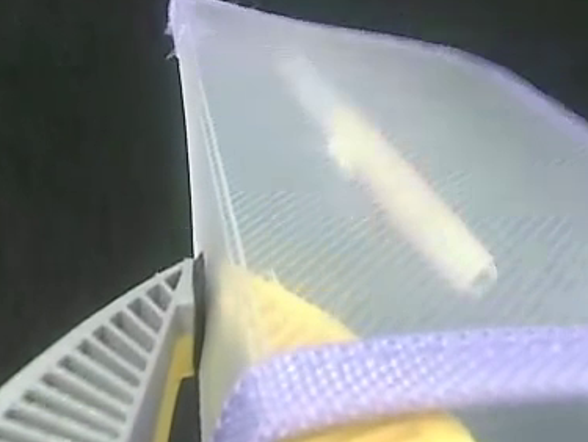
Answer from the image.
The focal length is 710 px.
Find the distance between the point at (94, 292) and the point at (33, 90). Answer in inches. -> 3.2 inches
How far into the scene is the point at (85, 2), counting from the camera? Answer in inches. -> 10.9 inches
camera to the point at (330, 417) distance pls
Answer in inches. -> 3.4 inches
